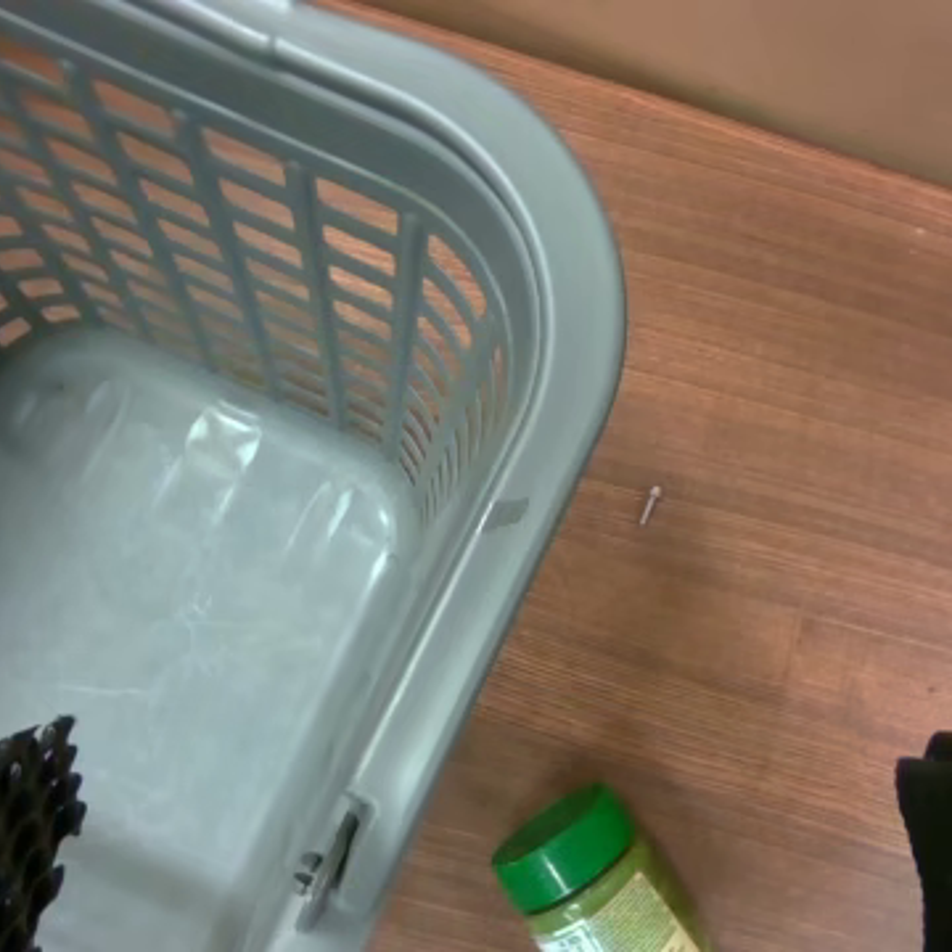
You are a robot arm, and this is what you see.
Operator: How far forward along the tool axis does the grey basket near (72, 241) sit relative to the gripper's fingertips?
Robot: 287 mm in the pointing direction.
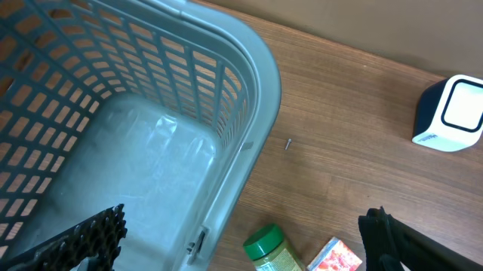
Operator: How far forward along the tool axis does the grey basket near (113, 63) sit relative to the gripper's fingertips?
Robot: 285 mm in the pointing direction.
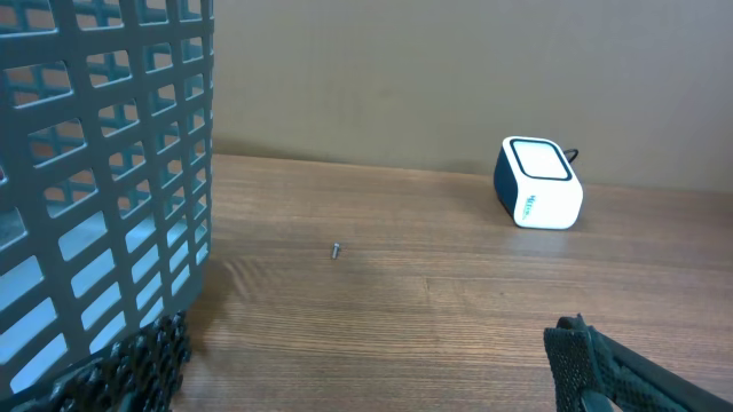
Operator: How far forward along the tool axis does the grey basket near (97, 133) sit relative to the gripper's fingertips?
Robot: 89 mm in the pointing direction.
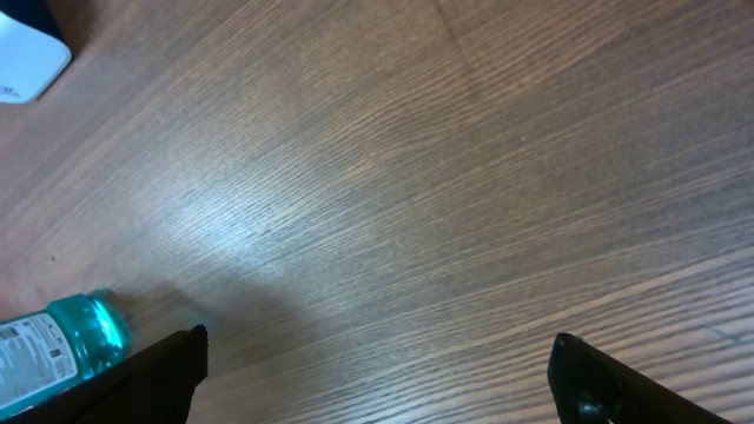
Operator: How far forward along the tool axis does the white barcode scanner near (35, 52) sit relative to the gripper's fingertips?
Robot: 255 mm in the pointing direction.
